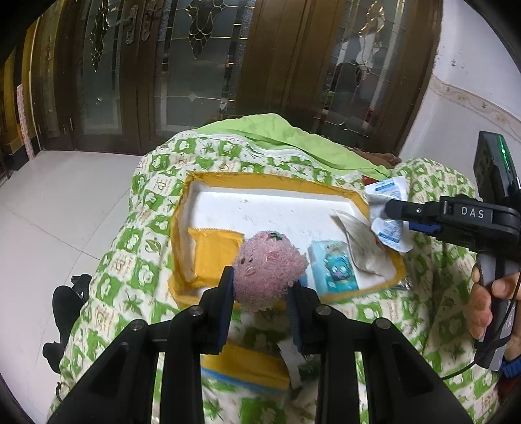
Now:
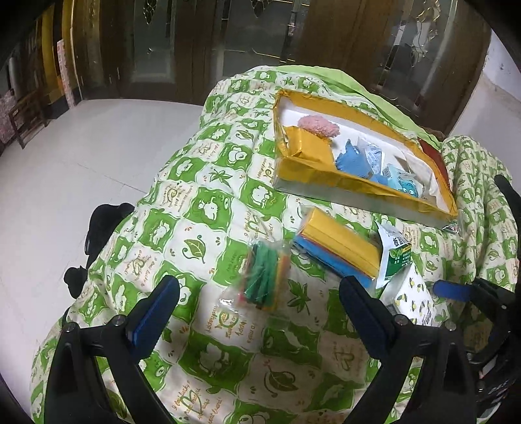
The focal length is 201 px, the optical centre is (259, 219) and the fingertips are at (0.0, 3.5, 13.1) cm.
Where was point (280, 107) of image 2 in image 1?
[193, 192]
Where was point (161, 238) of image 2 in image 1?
[100, 356]
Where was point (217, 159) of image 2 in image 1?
[130, 278]
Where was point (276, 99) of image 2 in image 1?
[186, 187]
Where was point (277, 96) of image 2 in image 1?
[187, 182]
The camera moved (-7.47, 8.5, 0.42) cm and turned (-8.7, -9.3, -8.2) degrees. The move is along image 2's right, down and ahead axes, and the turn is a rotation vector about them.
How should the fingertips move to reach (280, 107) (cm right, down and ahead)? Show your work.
Same point in image 1: (193, 192)
Lens distortion: too large to triangulate
Depth ≈ 27.2 cm
Right of the camera ≈ 3.1 cm
Down from the camera ≈ -17.2 cm
From the fingertips = (right, down, depth) - fingertips = (3.1, -17.2, 27.2) - (0.0, 3.5, 13.1) = (3.1, -20.7, 14.1) cm
Is that point where the fingertips would close? no
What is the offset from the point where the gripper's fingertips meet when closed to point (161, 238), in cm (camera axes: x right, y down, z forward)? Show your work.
Same point in image 1: (100, 356)
Lens distortion: too large to triangulate
Depth ≈ 16.2 cm
Right of the camera ≈ -8.7 cm
Down from the camera ≈ 1.7 cm
From the fingertips = (right, down, depth) - fingertips = (-8.7, 1.7, 16.2) - (0.0, 3.5, 13.1) = (-8.7, -1.8, 3.1) cm
Is that point where the fingertips would close? no
